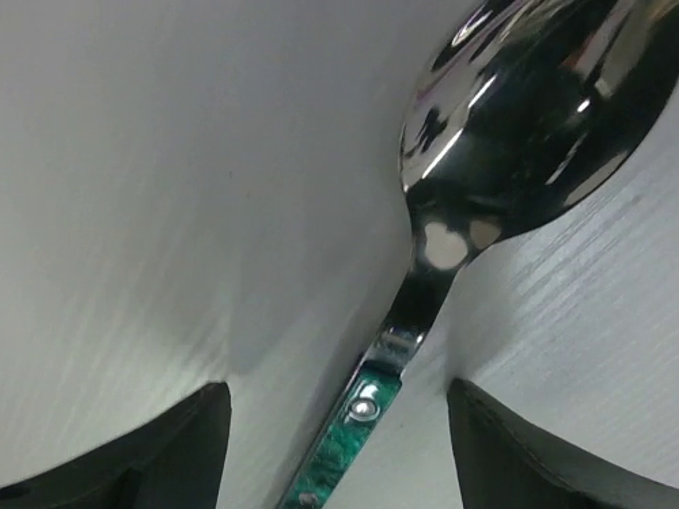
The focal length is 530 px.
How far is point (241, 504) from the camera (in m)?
0.193
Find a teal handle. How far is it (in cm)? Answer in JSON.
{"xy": [361, 406], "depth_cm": 14.2}
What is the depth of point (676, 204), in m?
0.115
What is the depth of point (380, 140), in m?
0.115
